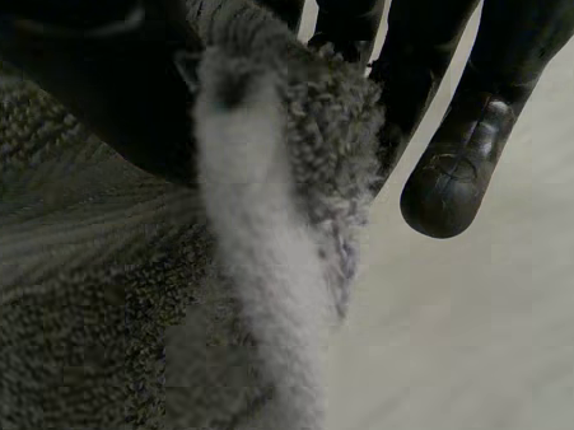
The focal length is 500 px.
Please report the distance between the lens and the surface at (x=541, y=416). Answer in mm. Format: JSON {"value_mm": 504}
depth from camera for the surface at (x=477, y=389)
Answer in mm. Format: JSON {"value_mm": 516}
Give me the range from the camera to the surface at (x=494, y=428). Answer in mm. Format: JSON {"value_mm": 508}
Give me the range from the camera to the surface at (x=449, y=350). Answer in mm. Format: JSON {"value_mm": 525}
